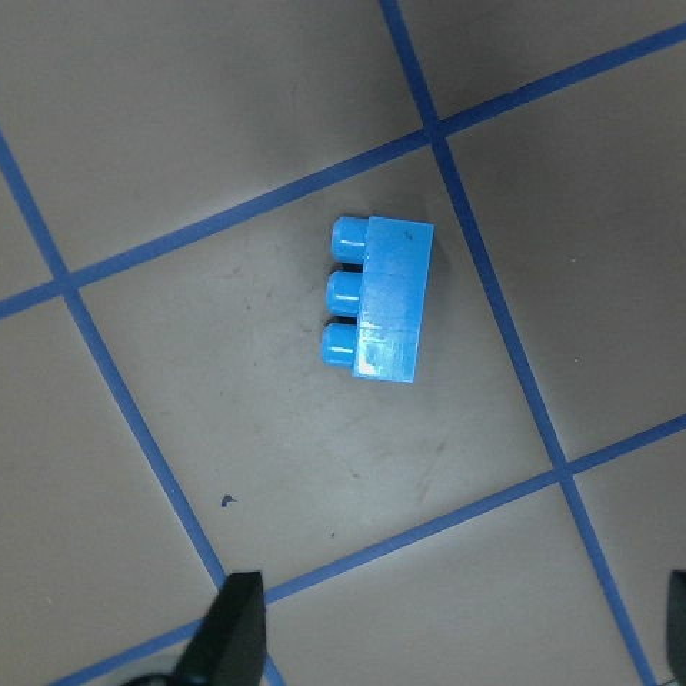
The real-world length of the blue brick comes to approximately 97 mm.
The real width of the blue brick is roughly 59 mm.
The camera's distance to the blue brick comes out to 398 mm.
